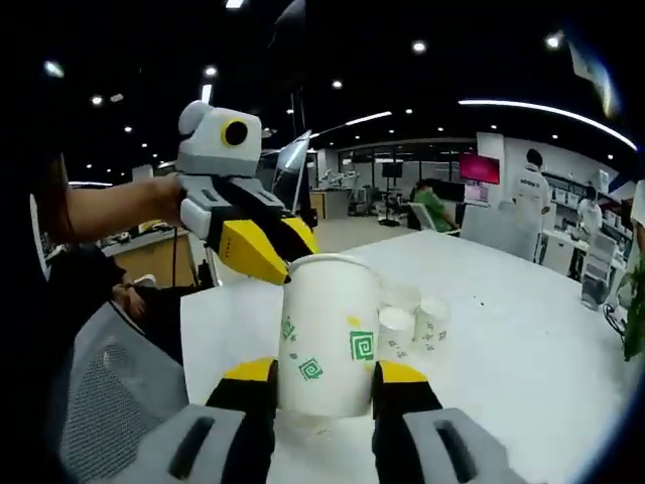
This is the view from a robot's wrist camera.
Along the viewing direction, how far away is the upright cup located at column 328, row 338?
3.7 in
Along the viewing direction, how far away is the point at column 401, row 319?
10.5 in
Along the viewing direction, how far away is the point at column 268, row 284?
21.8 in
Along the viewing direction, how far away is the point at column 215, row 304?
18.2 in
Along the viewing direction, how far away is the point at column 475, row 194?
89.5 in
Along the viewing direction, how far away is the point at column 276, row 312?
17.2 in
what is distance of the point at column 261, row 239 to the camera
4.9 in
